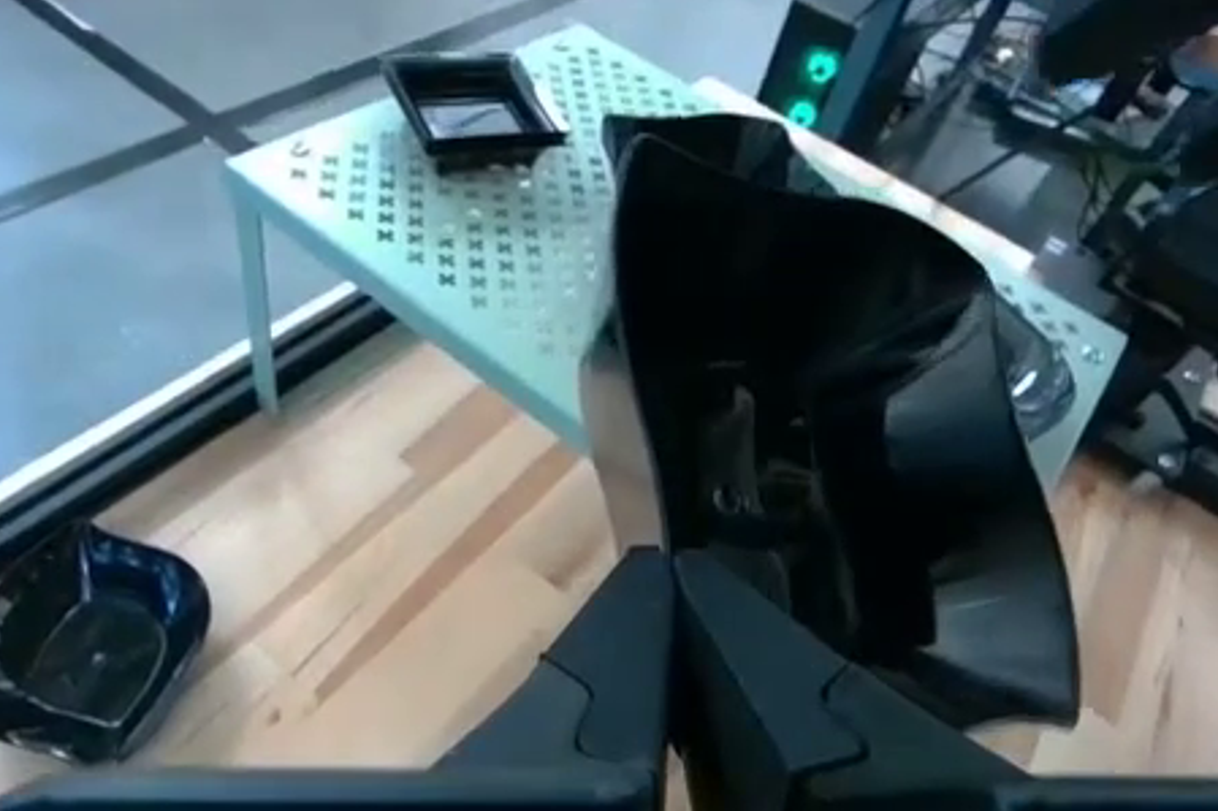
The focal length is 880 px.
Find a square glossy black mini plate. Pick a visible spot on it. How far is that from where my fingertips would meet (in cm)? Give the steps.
Where the fingertips would meet: pixel (681, 597), depth ≈ 11.0 cm
Square glossy black mini plate: pixel (481, 120), depth ≈ 37.5 cm
Ahead = object depth - fingertip depth = 37.5 - 11.0 = 26.5 cm
Right of the fingertips ≈ -6.1 cm
Down from the fingertips ≈ -15.7 cm
Total distance = sqrt(ahead^2 + right^2 + down^2) = sqrt(26.5^2 + (-6.1)^2 + (-15.7)^2) = 31.4 cm
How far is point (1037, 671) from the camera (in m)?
0.15
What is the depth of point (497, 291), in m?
0.33
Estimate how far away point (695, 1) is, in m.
3.19
